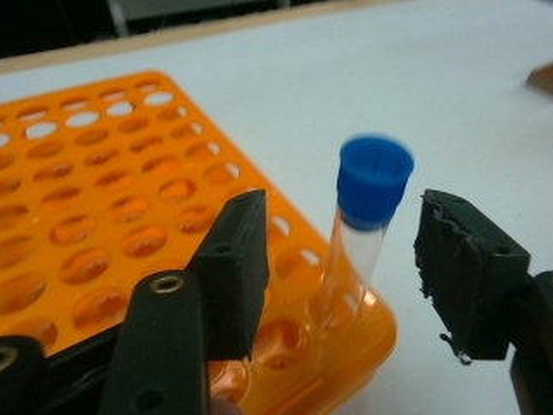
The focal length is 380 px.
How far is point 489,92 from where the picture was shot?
340 millimetres

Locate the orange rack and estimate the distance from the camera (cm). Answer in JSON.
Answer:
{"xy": [73, 199], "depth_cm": 17.9}

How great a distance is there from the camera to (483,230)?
75 mm

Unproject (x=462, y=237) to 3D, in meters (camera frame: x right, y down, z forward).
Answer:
(0.039, 0.006, 0.075)

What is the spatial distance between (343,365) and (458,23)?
1.678 ft

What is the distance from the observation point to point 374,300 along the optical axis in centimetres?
13.3

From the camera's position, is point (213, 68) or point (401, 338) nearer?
point (401, 338)

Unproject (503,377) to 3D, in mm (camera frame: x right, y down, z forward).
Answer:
(100, 75, 156)

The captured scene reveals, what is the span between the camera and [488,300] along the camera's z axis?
0.227 ft

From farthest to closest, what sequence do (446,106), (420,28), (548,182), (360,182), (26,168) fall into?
(420,28), (446,106), (548,182), (26,168), (360,182)

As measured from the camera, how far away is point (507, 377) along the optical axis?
0.513ft

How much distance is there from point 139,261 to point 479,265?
0.123 m

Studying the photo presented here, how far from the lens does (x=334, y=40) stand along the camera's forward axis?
43.3 cm

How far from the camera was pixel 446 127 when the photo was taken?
29.9cm

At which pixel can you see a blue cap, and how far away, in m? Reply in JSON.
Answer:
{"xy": [367, 215], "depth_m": 0.083}

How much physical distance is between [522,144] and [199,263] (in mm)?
298

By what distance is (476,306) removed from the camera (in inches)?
2.78

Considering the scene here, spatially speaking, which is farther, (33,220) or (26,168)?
(26,168)

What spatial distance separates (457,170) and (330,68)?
183mm
